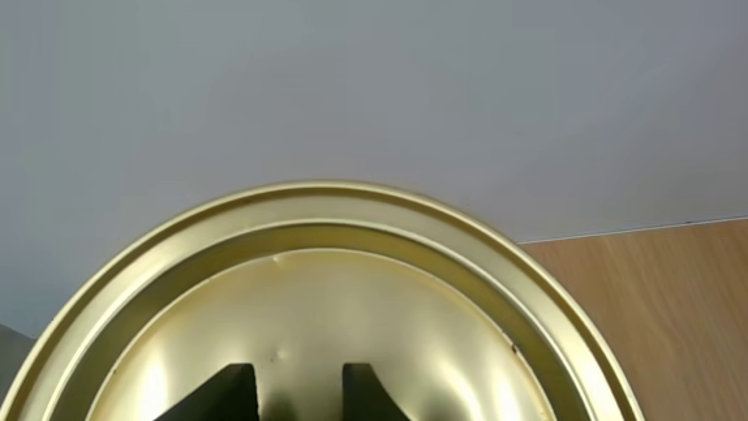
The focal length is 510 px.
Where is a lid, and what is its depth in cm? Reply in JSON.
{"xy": [297, 280], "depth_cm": 14.9}
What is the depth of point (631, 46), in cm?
22.9
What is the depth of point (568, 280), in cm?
35.2
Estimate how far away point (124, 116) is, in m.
0.257
